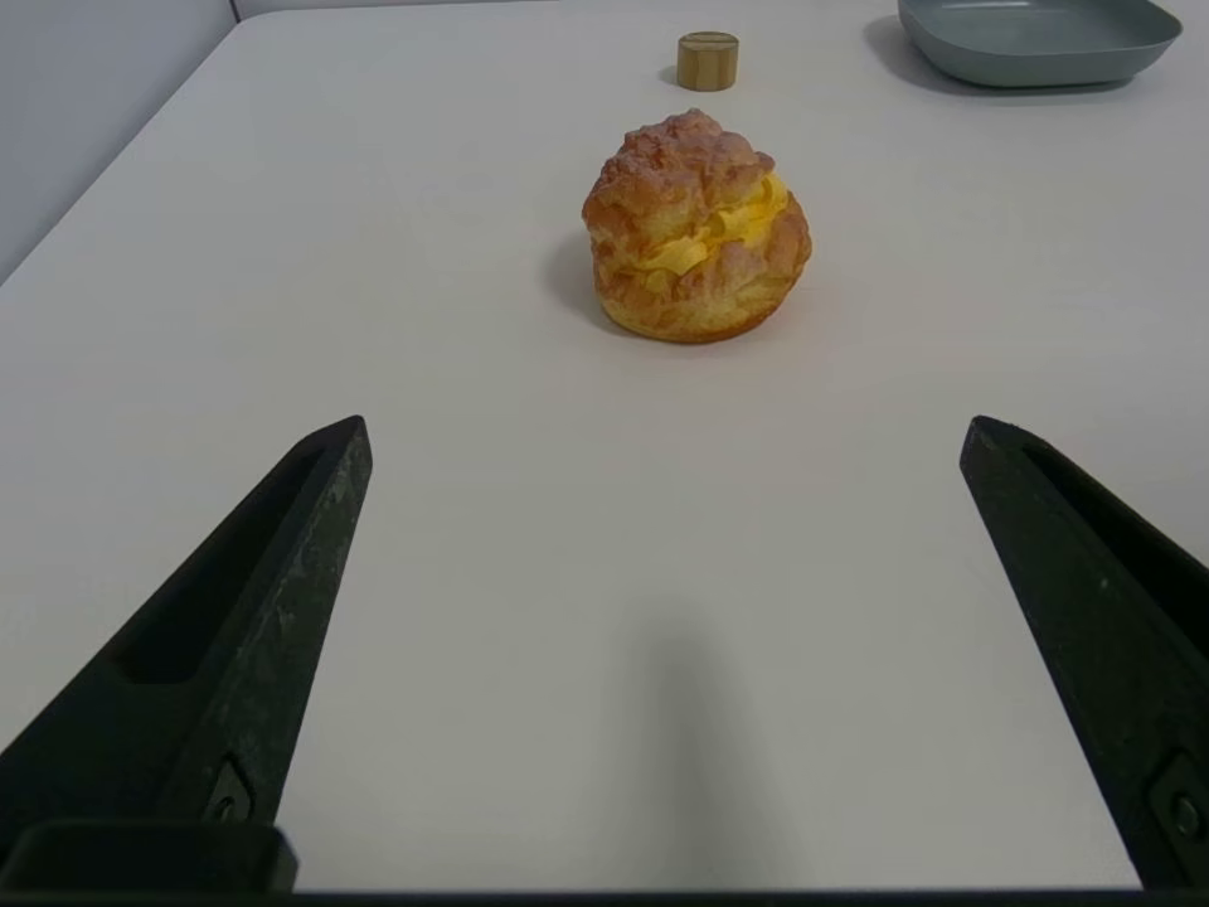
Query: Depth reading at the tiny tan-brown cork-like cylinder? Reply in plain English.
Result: The tiny tan-brown cork-like cylinder sits 41.4 centimeters from the camera.
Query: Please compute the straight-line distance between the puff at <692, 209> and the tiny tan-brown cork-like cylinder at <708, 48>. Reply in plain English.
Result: The 3D distance between the puff at <692, 209> and the tiny tan-brown cork-like cylinder at <708, 48> comes to 20.8 centimeters.
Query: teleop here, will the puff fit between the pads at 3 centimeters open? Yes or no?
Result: No
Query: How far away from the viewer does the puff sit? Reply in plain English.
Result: The puff is at a depth of 25.5 centimeters.
